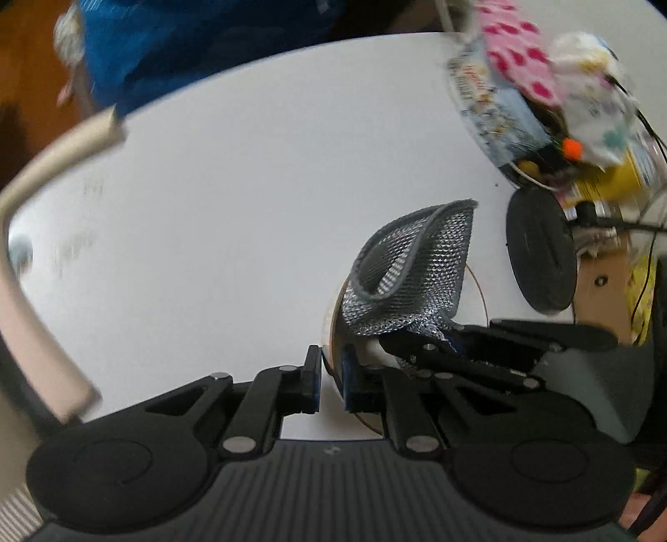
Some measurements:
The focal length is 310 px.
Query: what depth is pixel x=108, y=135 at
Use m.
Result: 0.155 metres.
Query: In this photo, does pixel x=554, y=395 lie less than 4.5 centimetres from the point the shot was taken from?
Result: No.
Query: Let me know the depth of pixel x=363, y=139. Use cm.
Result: 25.0 centimetres.
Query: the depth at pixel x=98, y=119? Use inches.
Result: 6.0 inches.
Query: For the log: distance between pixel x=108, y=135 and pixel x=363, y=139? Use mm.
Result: 204 millimetres.
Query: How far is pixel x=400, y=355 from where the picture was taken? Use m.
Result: 0.178 metres.
